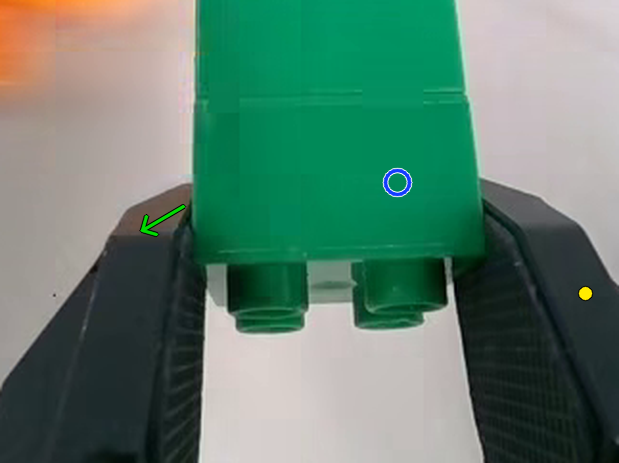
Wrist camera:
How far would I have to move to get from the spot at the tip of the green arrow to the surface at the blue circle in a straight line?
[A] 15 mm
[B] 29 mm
B
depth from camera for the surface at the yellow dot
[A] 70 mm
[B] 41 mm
A
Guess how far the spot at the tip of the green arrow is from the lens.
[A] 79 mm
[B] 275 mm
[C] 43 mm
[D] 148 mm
A
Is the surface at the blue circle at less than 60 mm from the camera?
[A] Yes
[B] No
B
